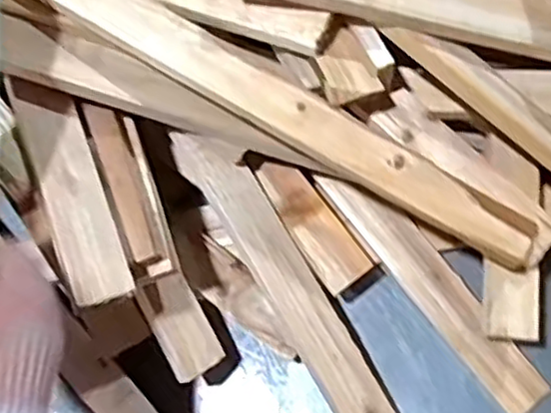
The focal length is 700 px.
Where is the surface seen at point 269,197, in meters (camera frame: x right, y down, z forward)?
(-0.005, -0.008, 0.576)

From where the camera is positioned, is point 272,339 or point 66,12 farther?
point 272,339

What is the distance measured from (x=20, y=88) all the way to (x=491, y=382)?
415 millimetres

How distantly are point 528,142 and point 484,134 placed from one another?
7.2cm

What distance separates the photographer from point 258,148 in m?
0.549

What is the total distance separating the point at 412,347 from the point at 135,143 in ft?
0.918

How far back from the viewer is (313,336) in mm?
541

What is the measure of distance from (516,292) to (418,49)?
0.651 ft

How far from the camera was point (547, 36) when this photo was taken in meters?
0.523

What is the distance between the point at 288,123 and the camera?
500 millimetres

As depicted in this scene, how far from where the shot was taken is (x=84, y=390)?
22.22 inches

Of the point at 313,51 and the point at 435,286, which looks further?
the point at 435,286

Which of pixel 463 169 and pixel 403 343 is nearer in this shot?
pixel 463 169

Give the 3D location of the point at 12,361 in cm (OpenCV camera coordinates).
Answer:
(-13.7, 8.1, 38.1)

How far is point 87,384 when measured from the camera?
0.566 metres

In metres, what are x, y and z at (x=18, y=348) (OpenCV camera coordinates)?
(-0.135, 0.075, 0.385)

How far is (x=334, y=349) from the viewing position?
541mm

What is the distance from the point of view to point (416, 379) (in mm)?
575

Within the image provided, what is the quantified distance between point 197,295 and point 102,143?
144 millimetres

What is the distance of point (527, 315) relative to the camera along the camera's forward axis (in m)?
0.513

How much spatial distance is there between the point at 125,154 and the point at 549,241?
325 mm
